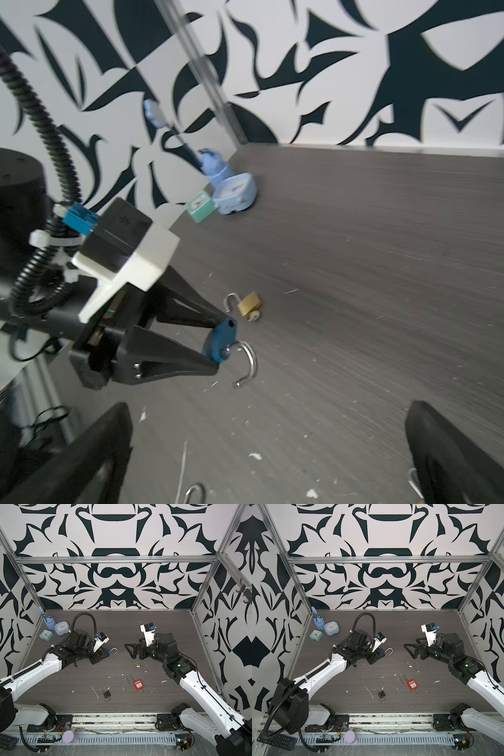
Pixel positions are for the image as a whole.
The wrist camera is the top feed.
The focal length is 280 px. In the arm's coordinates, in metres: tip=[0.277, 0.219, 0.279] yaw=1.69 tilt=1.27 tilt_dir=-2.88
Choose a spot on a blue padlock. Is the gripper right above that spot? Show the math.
Blue padlock: at (220, 343)
Going straight down, the gripper lands at: (386, 499)
Gap right in the picture: about -0.087 m
Gap up in the picture: about 0.089 m
Picture right, in the arm's axes = (cos(yaw), sin(yaw)) = (cos(1.69), sin(1.69)) = (-0.119, 0.993)
Picture up, in the arm's axes = (-sin(yaw), cos(yaw)) = (-0.993, -0.119)
Move = gap right * picture right + gap up * picture up = -0.087 * (-0.119, 0.993) + 0.089 * (-0.993, -0.119) = (-0.078, -0.097) m
Target = tip + move = (0.277, 0.219) + (-0.078, -0.097) = (0.199, 0.122) m
Distance to move = sqrt((-0.078)^2 + (-0.097)^2) = 0.124 m
Lined up (within 0.02 m)? 0.124 >= 0.02, so no
